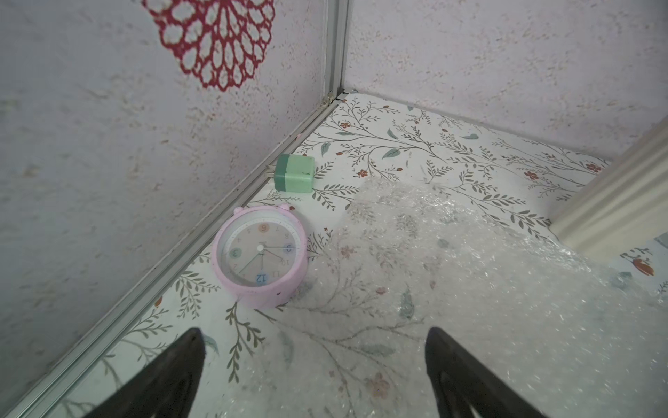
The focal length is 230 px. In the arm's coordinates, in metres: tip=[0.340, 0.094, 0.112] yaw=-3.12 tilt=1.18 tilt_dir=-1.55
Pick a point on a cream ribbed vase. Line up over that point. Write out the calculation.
Cream ribbed vase: at (588, 228)
Spot straight below the gripper: (318, 376)
Offset right in the picture ≈ 0.254 m
Offset up in the picture ≈ 0.104 m
Picture right, in the arm's axes = (cos(yaw), sin(yaw)) = (cos(-3.12), sin(-3.12)) = (-1.000, -0.022)
Picture up, in the arm's axes = (-sin(yaw), cos(yaw)) = (0.022, -1.000)
Move = offset right * picture right + offset up * picture up = 0.254 * (-1.000, -0.022) + 0.104 * (0.022, -1.000) = (-0.252, -0.110) m
Goal = tip + move = (0.340, 0.094) + (-0.252, -0.110) = (0.088, -0.016) m
Length of the move = sqrt((-0.252)^2 + (-0.110)^2) = 0.275 m
Lined up already (within 0.02 m)? 0.275 >= 0.02, so no
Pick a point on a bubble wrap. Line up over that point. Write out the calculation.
Bubble wrap: at (416, 266)
Spot straight below the gripper: (318, 376)
Offset right in the picture ≈ 0.095 m
Offset up in the picture ≈ 0.081 m
Picture right, in the arm's axes = (cos(yaw), sin(yaw)) = (cos(-3.12), sin(-3.12)) = (-1.000, -0.022)
Picture up, in the arm's axes = (-sin(yaw), cos(yaw)) = (0.022, -1.000)
Move = offset right * picture right + offset up * picture up = 0.095 * (-1.000, -0.022) + 0.081 * (0.022, -1.000) = (-0.093, -0.083) m
Goal = tip + move = (0.340, 0.094) + (-0.093, -0.083) = (0.247, 0.011) m
Length of the move = sqrt((-0.093)^2 + (-0.083)^2) = 0.125 m
Lined up already (within 0.02 m)? 0.125 >= 0.02, so no
